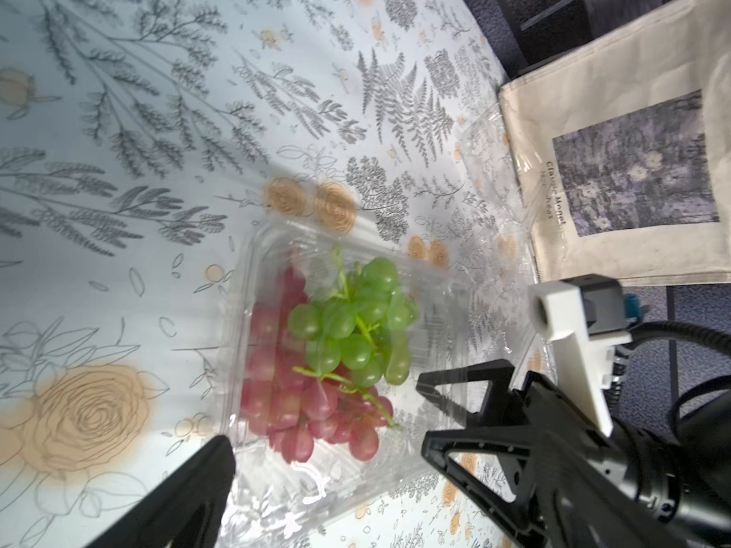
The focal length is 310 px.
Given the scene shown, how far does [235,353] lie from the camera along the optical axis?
0.602 ft

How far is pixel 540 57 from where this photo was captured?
1.678ft

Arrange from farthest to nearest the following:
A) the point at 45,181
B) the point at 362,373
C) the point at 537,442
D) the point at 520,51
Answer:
the point at 520,51, the point at 362,373, the point at 45,181, the point at 537,442

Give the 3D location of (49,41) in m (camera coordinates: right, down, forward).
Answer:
(-0.132, -0.091, 0.135)

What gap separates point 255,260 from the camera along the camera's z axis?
0.636ft

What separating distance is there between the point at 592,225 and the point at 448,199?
30.0cm

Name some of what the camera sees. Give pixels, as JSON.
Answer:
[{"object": "clear container", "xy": [249, 284]}]

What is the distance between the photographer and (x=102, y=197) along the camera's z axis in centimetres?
14.5

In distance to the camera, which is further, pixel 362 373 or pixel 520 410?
pixel 520 410

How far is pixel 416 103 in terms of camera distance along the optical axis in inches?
12.51

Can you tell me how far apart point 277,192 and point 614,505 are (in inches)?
8.00

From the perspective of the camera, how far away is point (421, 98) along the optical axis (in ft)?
1.060

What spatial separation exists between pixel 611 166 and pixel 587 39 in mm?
217

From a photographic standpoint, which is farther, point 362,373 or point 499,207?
point 499,207

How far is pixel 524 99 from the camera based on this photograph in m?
0.463

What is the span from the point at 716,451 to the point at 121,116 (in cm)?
35.0

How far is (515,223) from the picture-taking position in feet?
1.634

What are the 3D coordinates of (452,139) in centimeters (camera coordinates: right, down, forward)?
(10.5, -15.1, 36.6)
